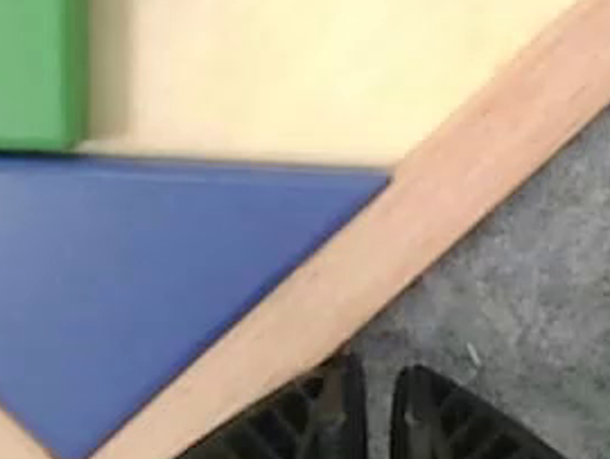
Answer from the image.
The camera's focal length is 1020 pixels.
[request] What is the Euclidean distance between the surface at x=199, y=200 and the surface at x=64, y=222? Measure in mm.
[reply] roughly 14 mm
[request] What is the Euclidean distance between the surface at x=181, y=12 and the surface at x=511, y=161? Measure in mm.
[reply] roughly 40 mm
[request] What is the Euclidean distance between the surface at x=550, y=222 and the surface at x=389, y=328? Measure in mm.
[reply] roughly 23 mm
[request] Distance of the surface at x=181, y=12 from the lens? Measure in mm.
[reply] It's 116 mm away.
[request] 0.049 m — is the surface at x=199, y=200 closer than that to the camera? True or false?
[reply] false
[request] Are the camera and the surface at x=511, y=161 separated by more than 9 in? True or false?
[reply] false
